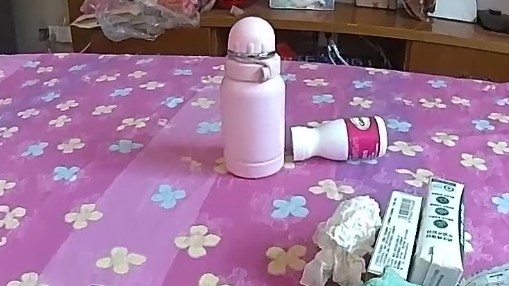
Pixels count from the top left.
**Turn the image a quarter turn counterclockwise. Which of the small bottle @ [344, 138] or the pink flask would then be further right?**
The small bottle

**To give the small bottle @ [344, 138] more sideways clearance from the pink flask, which way should the small bottle @ [344, 138] be slid in the image, left or right?**
Right

**Leave the rightmost of the two items and take the other. Which one gets taken, the pink flask or the small bottle @ [344, 138]?**
The pink flask

